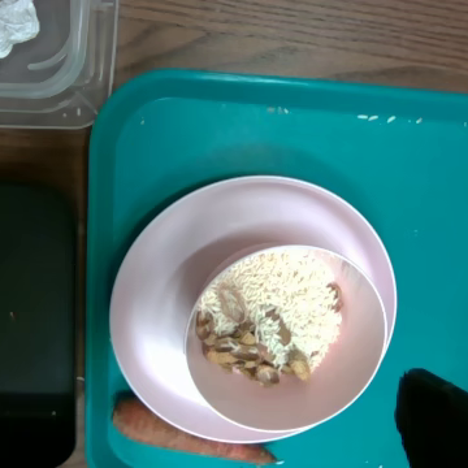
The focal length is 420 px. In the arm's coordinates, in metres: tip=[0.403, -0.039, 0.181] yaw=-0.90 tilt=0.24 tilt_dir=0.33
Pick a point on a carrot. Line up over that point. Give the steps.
Carrot: at (137, 421)
Going straight down, the gripper lands at: (173, 228)
Error right in the picture ≈ -0.024 m
Error up in the picture ≈ -0.130 m
Picture right, in the arm's axes = (cos(yaw), sin(yaw)) = (cos(-0.90), sin(-0.90)) = (0.622, -0.783)
Picture up, in the arm's axes = (-sin(yaw), cos(yaw)) = (0.783, 0.622)
Move = error right × picture right + error up × picture up = -0.024 × (0.622, -0.783) + (-0.130) × (0.783, 0.622) = (-0.117, -0.062) m
Goal = tip + move = (0.403, -0.039) + (-0.117, -0.062) = (0.286, -0.101) m
Length of the move = √((-0.117)² + (-0.062)²) = 0.132 m
Lined up already (within 0.02 m)? 0.132 ≥ 0.02, so no
